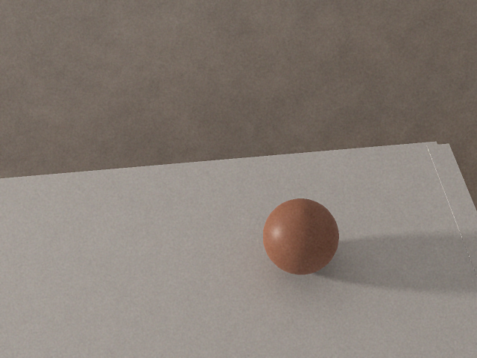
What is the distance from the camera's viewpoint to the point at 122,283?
472mm

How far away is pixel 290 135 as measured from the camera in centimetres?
113.0

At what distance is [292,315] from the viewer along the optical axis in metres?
0.455

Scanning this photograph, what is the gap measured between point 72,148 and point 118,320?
583 mm

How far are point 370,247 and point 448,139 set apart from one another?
0.816 m

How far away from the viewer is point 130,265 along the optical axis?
0.481 metres

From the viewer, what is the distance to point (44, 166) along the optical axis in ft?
3.324

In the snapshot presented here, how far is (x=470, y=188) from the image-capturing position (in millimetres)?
1372

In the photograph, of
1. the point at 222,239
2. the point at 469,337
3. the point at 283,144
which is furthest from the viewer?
the point at 283,144

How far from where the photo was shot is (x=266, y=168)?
1.751 feet

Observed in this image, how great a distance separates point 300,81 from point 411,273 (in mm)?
620

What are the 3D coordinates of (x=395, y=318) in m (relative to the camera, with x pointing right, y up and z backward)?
(0.086, -0.076, -0.453)

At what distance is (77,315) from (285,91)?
65.7cm

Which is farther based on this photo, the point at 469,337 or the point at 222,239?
the point at 222,239

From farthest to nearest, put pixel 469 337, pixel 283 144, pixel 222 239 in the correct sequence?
pixel 283 144 → pixel 222 239 → pixel 469 337

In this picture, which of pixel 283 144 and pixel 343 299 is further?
pixel 283 144

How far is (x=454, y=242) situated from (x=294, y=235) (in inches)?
4.21

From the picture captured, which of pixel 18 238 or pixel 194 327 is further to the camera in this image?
pixel 18 238

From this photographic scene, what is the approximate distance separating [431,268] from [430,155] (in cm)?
9.4

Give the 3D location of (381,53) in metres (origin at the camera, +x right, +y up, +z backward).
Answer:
(0.186, 0.164, -1.083)

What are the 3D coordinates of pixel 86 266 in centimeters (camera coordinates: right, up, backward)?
(-8.8, -5.1, -48.1)

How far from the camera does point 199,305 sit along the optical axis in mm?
461

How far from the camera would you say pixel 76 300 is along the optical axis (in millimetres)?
464
